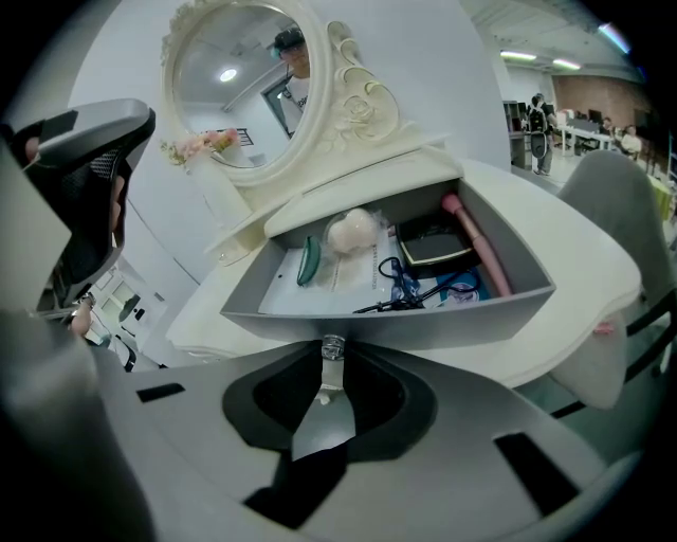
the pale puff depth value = 15.9 cm.
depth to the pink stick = 9.2 cm.
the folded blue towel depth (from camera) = Not in the image.
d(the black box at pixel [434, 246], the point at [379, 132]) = 33.3 cm.
